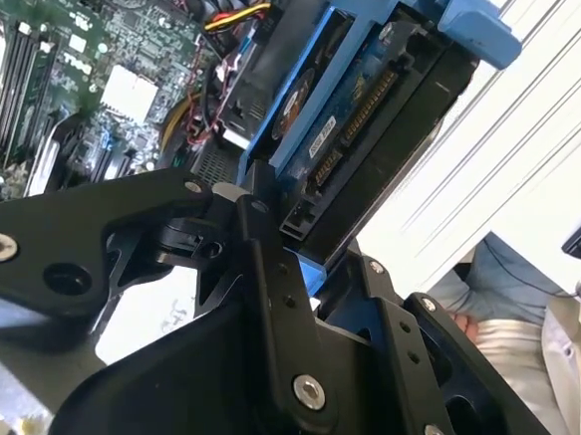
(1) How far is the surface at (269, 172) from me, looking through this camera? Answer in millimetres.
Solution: 142 millimetres.
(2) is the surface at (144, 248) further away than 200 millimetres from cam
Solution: No.
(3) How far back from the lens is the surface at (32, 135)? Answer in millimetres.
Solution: 405 millimetres.
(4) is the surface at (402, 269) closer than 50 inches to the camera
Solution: Yes.
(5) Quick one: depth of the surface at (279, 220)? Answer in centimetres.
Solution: 12 centimetres.
